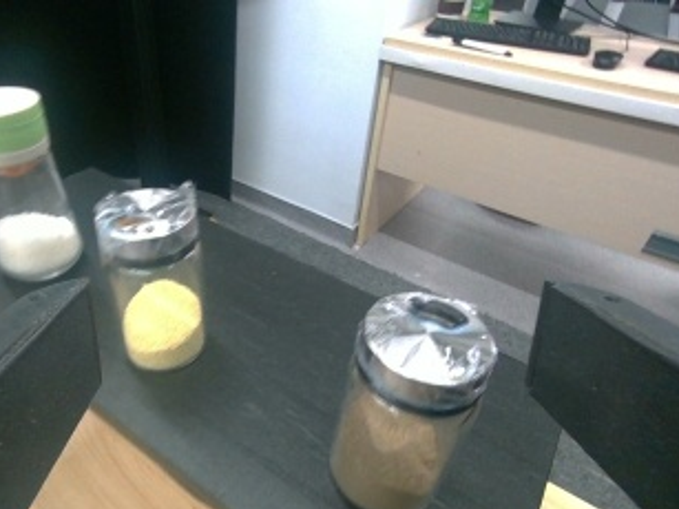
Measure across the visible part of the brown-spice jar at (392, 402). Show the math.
Real size ≈ 5.5 cm
Opposite edges: (345, 392), (470, 420)
Apparent size = sqrt((470 - 345)^2 + (420 - 392)^2) = 128 px
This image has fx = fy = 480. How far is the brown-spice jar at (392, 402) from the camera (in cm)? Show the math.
Distance from the camera = focal length * real size / apparent size = 480 * 5.5 / 128 = 20.6 cm
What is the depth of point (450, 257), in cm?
201.2
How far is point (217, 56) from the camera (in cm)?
170.5
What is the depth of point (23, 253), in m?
0.38
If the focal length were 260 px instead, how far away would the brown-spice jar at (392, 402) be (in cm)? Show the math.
Distance from the camera = focal length * real size / apparent size = 260 * 5.5 / 128 = 11.2 cm
